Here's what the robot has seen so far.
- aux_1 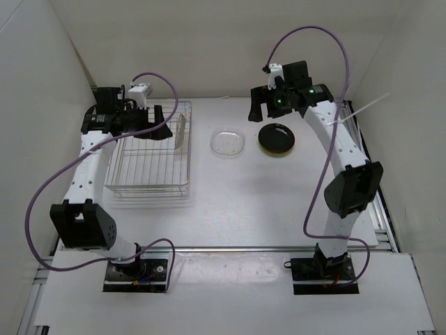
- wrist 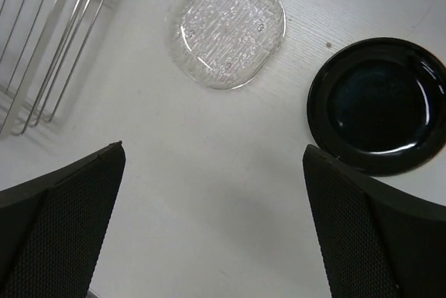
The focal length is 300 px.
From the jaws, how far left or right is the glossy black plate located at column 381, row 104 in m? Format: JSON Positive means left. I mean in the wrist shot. {"left_m": -0.178}
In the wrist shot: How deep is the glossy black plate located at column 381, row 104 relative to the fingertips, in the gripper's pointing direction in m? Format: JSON {"value_m": 0.140}
